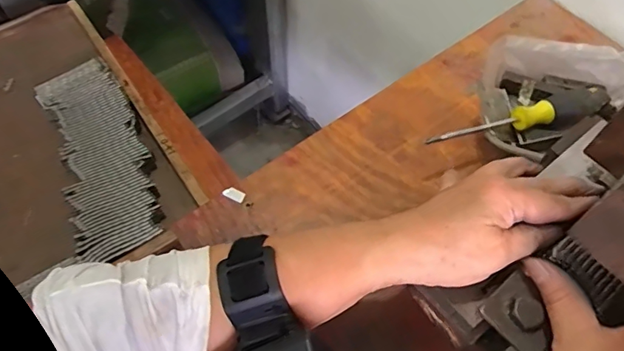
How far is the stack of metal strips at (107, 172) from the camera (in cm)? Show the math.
Edges: (77, 66), (125, 252)
Real size across the view ≈ 21.0 cm
Apparent size = √((125 − 77)² + (252 − 66)²) = 192 px
Focal length ≈ 480 px
Depth = focal length × real size / apparent size = 480 × 21.0 / 192 = 52.5 cm
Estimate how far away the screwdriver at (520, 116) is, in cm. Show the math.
Edges: (428, 144), (597, 87)
Real size across the view ≈ 15.7 cm
Apparent size = √((597 − 428)² + (144 − 87)²) = 178 px
Depth = focal length × real size / apparent size = 480 × 15.7 / 178 = 42.3 cm
